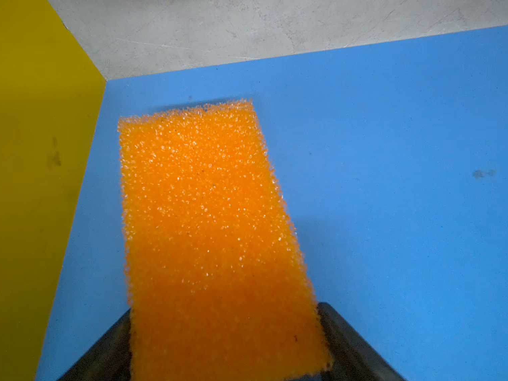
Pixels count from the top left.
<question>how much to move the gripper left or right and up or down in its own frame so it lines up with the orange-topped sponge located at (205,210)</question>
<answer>It's 0.008 m to the left and 0.037 m up.</answer>
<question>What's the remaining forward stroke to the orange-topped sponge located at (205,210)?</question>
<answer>Something like 0.023 m.</answer>
